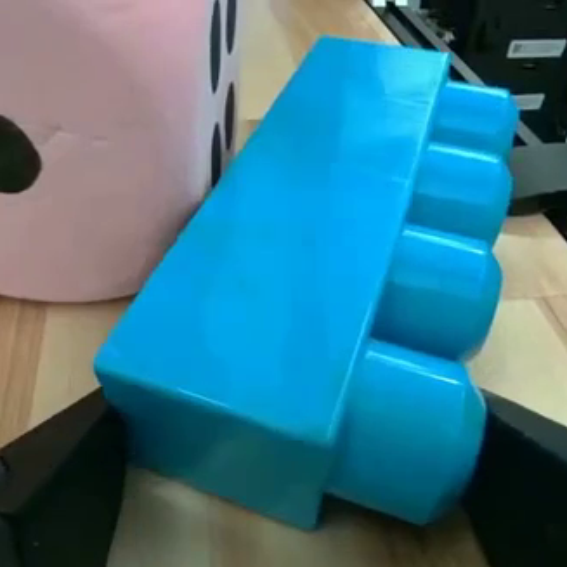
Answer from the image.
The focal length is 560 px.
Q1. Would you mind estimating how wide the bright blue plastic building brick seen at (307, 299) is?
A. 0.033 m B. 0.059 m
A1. B

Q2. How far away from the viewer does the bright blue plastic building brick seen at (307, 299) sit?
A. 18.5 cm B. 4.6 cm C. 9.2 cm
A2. C

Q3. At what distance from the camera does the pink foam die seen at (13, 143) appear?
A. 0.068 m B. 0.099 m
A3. B

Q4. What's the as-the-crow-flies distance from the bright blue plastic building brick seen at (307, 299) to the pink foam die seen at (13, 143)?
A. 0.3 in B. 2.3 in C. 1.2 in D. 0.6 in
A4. B

